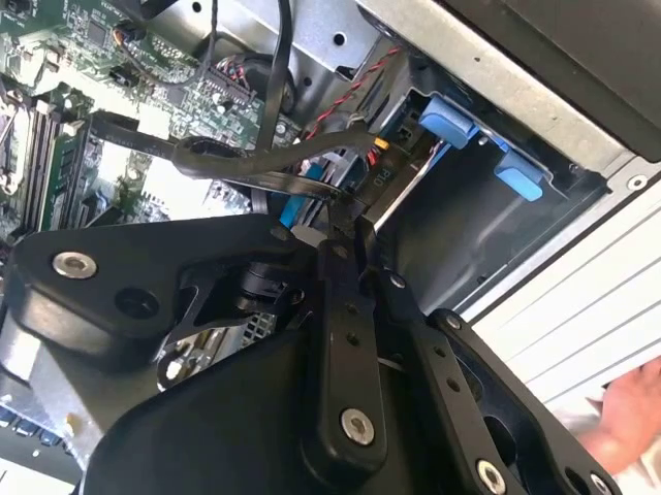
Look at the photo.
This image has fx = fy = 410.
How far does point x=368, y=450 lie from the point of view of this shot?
6.2 cm

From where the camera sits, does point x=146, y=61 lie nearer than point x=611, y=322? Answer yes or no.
yes

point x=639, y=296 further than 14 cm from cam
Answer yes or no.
yes

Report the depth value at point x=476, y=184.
21.1 cm

